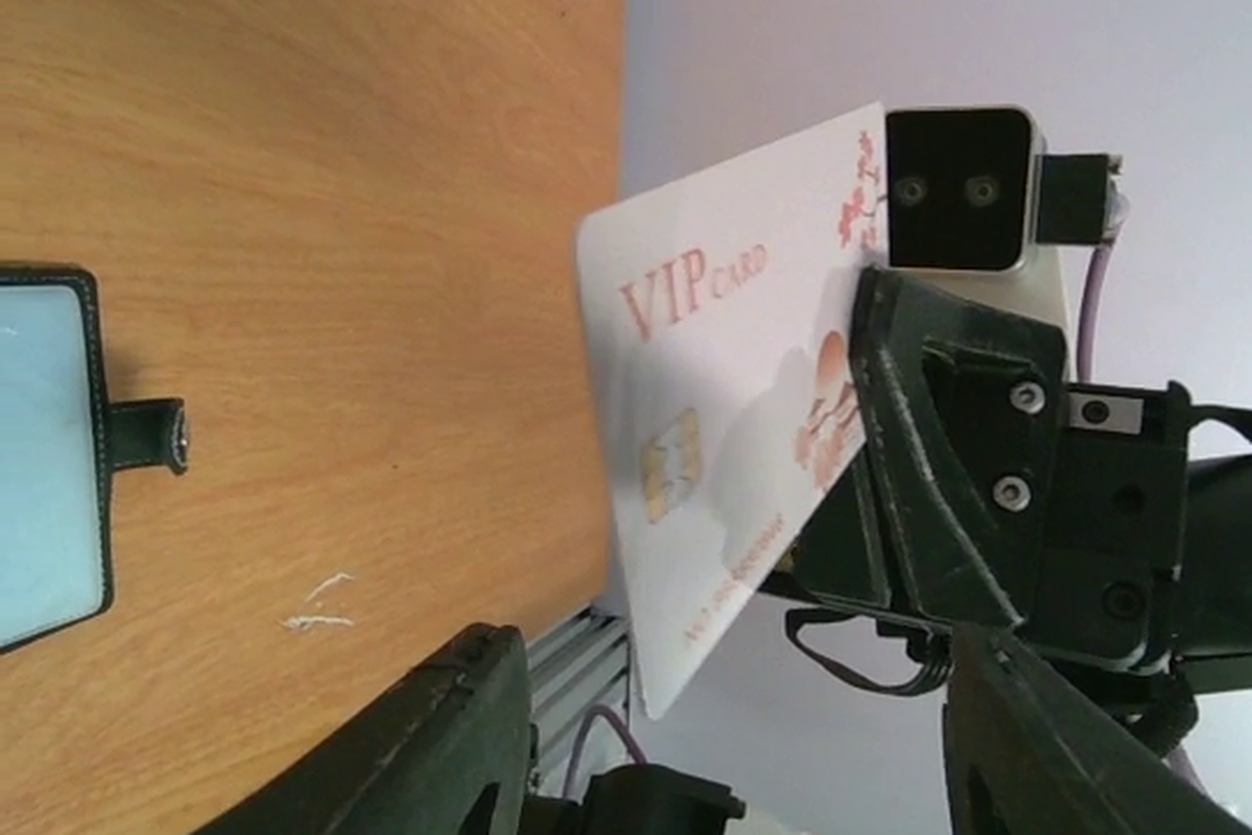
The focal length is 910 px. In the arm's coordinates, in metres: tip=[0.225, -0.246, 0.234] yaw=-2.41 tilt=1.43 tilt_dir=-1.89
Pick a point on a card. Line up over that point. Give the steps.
Card: at (720, 275)
Spot straight below the gripper: (681, 671)
Error right in the image ≈ 0.001 m
Error up in the image ≈ 0.043 m
Image right, in the arm's axes = (cos(yaw), sin(yaw)) = (cos(-2.41), sin(-2.41)) = (-0.744, -0.668)
Image up, in the arm's axes = (-sin(yaw), cos(yaw)) = (0.668, -0.744)
Move = error right × image right + error up × image up = 0.001 × (-0.744, -0.668) + 0.043 × (0.668, -0.744) = (0.028, -0.033) m
Goal = tip + move = (0.225, -0.246) + (0.028, -0.033) = (0.253, -0.279) m
Length of the move = √(0.028² + (-0.033)²) = 0.043 m
Already lined up (within 0.02 m)? 0.043 ≥ 0.02, so no
